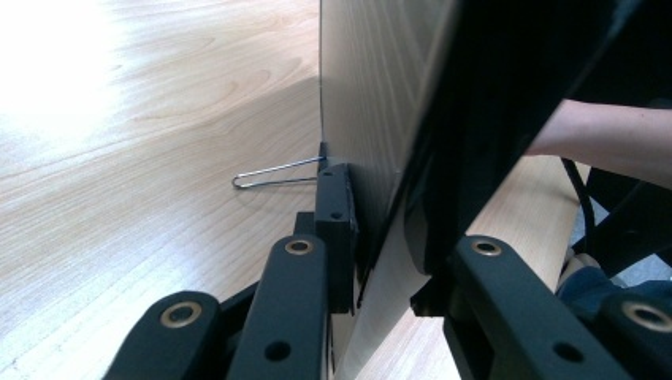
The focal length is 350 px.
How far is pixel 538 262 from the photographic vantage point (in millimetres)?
342

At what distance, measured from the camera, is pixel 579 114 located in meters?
0.29

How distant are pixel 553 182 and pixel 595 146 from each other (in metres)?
0.14

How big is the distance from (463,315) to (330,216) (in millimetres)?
38

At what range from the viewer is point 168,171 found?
0.25 metres

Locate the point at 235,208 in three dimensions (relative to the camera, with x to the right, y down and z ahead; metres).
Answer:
(-0.074, 0.013, 0.254)

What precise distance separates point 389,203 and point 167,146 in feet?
0.81

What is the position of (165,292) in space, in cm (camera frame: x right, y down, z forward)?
(-10.3, 6.1, 20.7)

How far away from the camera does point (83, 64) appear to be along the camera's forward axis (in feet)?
0.91

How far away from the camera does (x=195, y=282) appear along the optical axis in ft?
0.71

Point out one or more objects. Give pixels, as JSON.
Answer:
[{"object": "bent wire stand", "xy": [273, 171]}]

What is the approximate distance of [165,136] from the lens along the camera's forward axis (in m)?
0.27

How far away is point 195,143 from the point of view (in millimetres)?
273

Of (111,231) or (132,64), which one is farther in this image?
(132,64)

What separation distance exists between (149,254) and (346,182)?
0.17m

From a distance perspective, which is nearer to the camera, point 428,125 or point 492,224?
point 428,125

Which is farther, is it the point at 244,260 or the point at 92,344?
the point at 244,260

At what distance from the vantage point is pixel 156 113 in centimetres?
27.5
